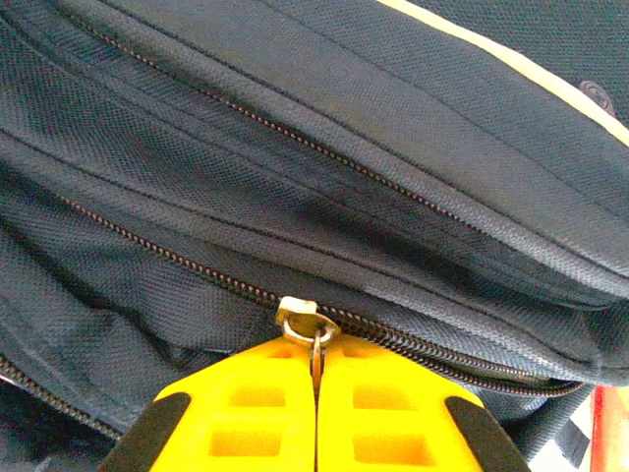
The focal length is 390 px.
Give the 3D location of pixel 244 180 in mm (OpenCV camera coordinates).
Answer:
(-16, -12, 89)

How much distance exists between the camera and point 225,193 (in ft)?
0.29

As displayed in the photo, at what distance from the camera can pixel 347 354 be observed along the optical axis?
0.08 metres

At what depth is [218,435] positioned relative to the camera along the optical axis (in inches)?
2.31

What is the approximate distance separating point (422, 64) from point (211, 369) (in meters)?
0.09

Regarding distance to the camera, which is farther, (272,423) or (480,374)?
(480,374)

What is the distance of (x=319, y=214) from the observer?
0.306 ft

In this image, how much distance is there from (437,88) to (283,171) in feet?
0.15

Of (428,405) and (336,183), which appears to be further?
(336,183)

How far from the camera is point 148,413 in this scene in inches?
2.30

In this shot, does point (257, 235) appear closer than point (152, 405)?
No

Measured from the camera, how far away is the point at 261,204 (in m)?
0.09

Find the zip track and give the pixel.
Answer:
[199,265]

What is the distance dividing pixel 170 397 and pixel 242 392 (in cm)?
1.3

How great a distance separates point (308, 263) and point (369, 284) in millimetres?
16

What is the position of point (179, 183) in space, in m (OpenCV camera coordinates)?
(-0.031, -0.012, 0.088)

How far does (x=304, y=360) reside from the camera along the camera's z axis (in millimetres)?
76

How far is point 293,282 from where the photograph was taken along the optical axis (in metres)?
0.09
